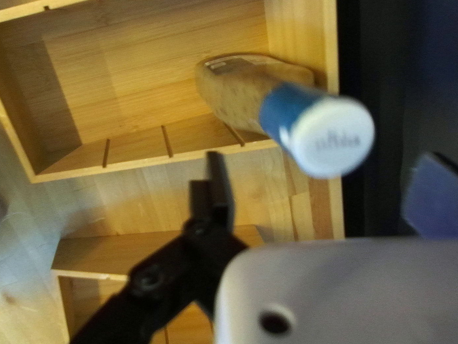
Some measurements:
**Question:** Any idea how wide the white lid seen at 328,138 is? Measure in inches.
**Answer:** ~1.7 in

**Question:** Tell me the distance from the viewpoint to the white lid seen at 328,138. Measure in inches.
**Answer:** ~6.8 in

